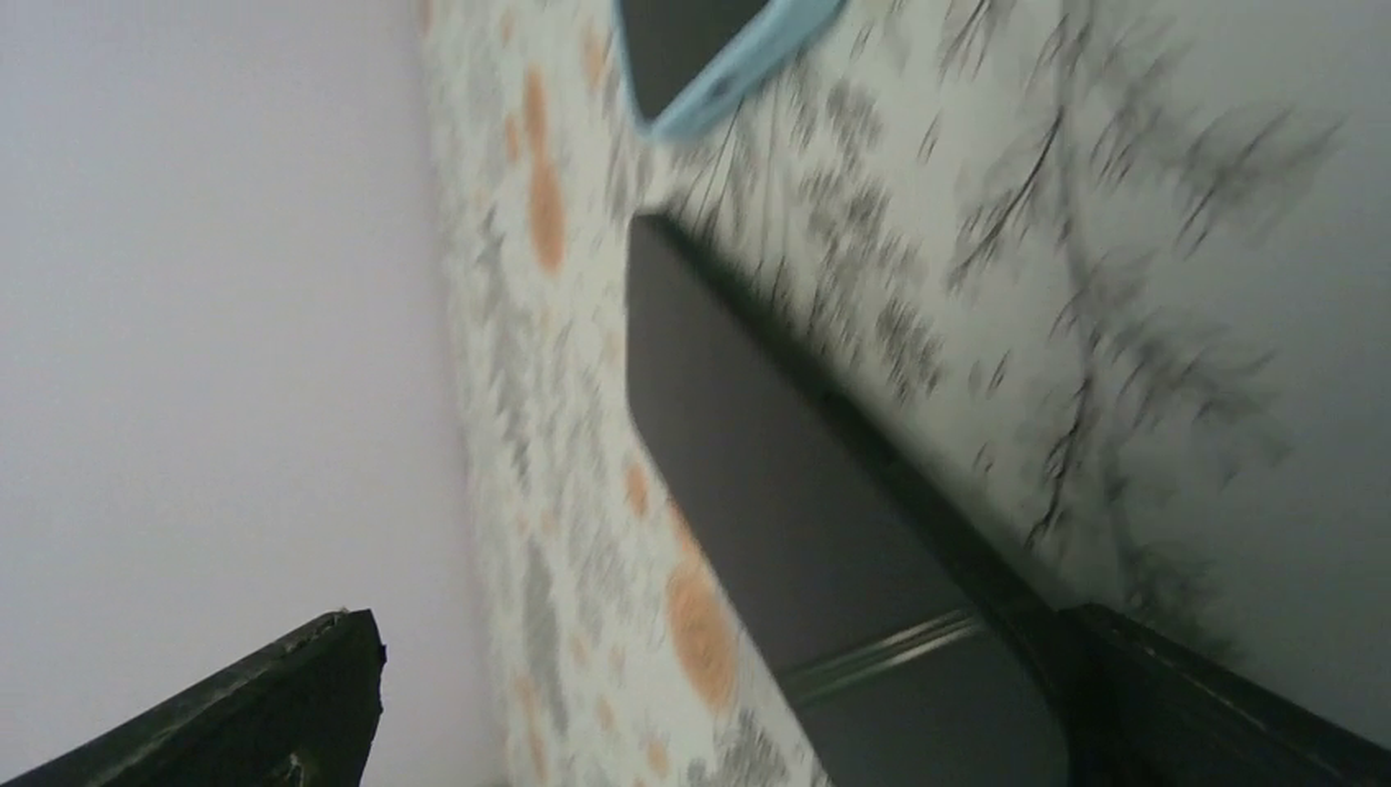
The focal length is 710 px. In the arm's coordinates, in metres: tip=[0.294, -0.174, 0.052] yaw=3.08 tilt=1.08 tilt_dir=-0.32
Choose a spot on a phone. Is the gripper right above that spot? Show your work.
Phone: pixel (702, 48)
Going straight down, the gripper lands at: (907, 586)
Offset right in the picture ≈ -0.056 m
Offset up in the picture ≈ 0.091 m
Picture right, in the arm's axes = (cos(yaw), sin(yaw)) = (cos(3.08), sin(3.08)) = (-0.998, 0.062)
Picture up, in the arm's axes = (-sin(yaw), cos(yaw)) = (-0.062, -0.998)
Move = offset right * picture right + offset up * picture up = -0.056 * (-0.998, 0.062) + 0.091 * (-0.062, -0.998) = (0.050, -0.094) m
Target = tip + move = (0.294, -0.174) + (0.050, -0.094) = (0.344, -0.268) m
Length of the move = sqrt(0.050^2 + (-0.094)^2) = 0.106 m
Lined up (within 0.02 m)? 0.106 >= 0.02, so no
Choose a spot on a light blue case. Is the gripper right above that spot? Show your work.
Light blue case: pixel (688, 123)
Going straight down, the gripper lands at: (907, 586)
Offset right in the picture ≈ -0.071 m
Offset up in the picture ≈ 0.080 m
Picture right, in the arm's axes = (cos(yaw), sin(yaw)) = (cos(3.08), sin(3.08)) = (-0.998, 0.062)
Picture up, in the arm's axes = (-sin(yaw), cos(yaw)) = (-0.062, -0.998)
Move = offset right * picture right + offset up * picture up = -0.071 * (-0.998, 0.062) + 0.080 * (-0.062, -0.998) = (0.066, -0.084) m
Target = tip + move = (0.294, -0.174) + (0.066, -0.084) = (0.360, -0.258) m
Length of the move = sqrt(0.066^2 + (-0.084)^2) = 0.107 m
Lined up (within 0.02 m)? 0.107 >= 0.02, so no
